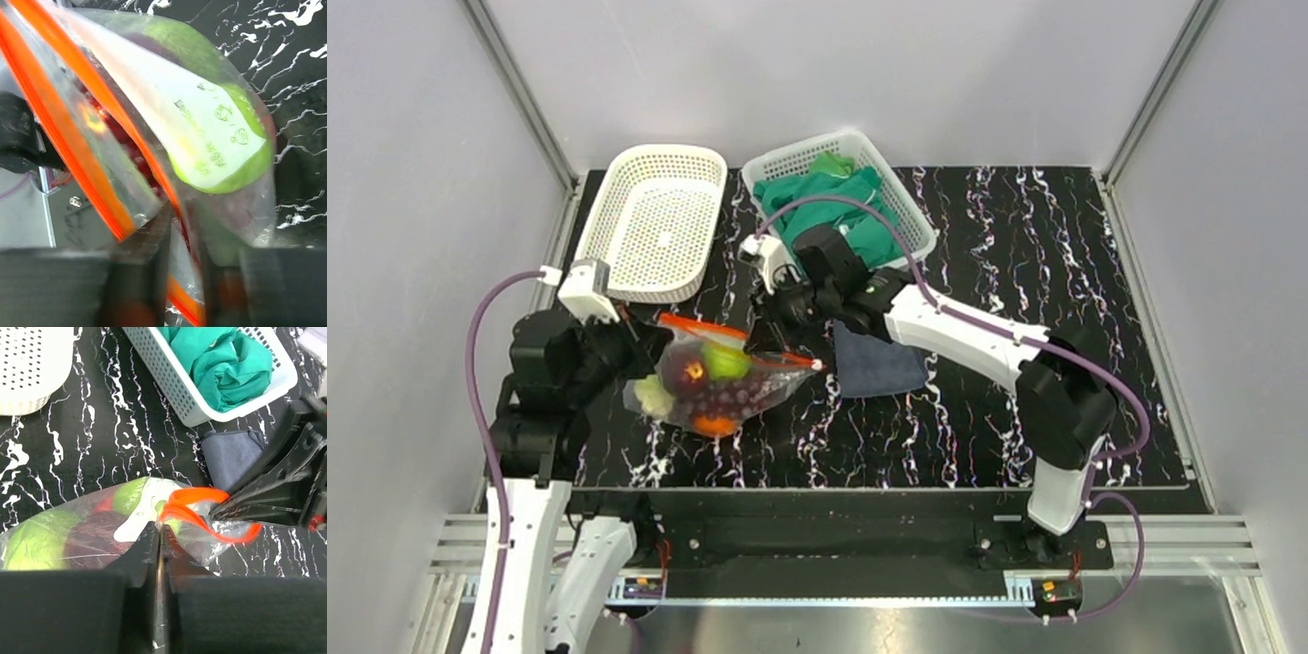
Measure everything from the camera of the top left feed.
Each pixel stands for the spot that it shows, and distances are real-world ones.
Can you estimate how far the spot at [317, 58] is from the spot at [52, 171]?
Approximately 423 mm.
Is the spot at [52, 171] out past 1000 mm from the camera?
no
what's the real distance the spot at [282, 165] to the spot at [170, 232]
Around 221 mm, point to point.
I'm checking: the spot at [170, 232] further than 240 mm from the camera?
no
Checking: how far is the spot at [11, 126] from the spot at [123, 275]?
Looks like 331 mm.
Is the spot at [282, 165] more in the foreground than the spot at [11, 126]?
yes
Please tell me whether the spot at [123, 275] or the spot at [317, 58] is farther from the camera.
The spot at [317, 58] is further.
